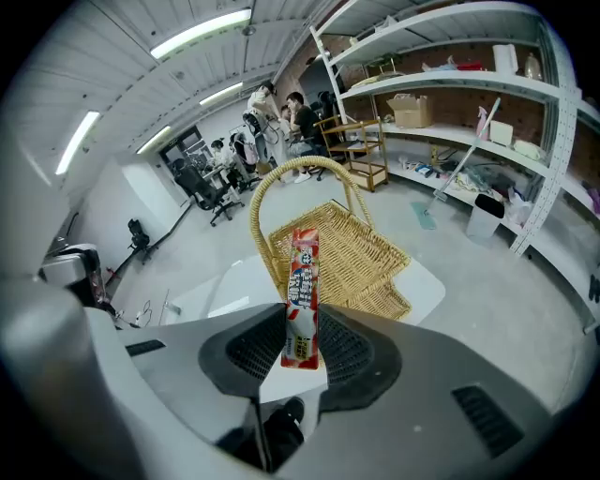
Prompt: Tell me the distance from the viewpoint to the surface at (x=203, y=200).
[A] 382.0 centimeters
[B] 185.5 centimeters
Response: [B]

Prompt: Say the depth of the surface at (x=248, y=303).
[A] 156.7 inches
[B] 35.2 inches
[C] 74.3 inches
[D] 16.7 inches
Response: [D]

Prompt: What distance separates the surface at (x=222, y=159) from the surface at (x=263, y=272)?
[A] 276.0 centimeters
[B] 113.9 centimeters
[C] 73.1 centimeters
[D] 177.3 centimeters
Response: [A]

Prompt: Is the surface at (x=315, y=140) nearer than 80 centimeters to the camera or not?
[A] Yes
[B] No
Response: [B]

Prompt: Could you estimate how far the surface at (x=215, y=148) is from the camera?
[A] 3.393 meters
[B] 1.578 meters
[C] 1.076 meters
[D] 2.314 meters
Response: [D]

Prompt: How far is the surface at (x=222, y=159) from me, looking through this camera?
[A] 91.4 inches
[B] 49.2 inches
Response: [A]

